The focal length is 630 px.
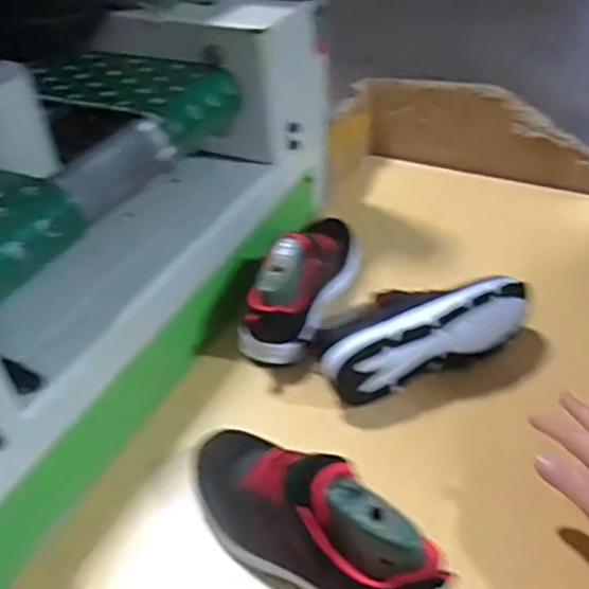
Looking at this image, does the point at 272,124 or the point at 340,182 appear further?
the point at 340,182

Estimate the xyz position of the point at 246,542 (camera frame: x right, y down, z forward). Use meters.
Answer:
(-0.039, 0.203, 0.513)

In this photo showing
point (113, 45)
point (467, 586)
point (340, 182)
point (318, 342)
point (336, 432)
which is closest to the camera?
point (467, 586)

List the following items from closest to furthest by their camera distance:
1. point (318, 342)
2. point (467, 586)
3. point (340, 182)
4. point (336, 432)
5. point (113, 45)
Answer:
1. point (467, 586)
2. point (336, 432)
3. point (318, 342)
4. point (113, 45)
5. point (340, 182)

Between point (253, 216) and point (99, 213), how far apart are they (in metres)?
0.235

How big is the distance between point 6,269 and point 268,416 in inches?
11.40

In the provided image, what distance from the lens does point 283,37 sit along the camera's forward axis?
0.706 m

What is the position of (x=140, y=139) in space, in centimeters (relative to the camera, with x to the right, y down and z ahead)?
(-15.0, -15.1, 61.3)

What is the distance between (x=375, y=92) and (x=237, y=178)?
366mm

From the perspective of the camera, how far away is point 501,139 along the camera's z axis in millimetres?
970

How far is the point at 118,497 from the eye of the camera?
1.877 feet

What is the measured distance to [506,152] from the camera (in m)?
0.978

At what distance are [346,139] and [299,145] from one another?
0.696 feet

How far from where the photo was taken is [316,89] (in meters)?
0.800

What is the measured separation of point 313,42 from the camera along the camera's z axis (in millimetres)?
763

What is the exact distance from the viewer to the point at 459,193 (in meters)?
0.990

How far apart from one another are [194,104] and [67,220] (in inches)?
8.62

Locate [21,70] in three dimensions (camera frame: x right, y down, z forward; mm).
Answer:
(-271, -223, 626)

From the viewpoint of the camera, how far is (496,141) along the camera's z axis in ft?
3.207

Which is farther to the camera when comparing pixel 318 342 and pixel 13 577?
pixel 318 342

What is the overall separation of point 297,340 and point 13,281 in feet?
0.985

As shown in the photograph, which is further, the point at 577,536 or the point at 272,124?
the point at 272,124

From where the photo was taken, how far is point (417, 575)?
435mm
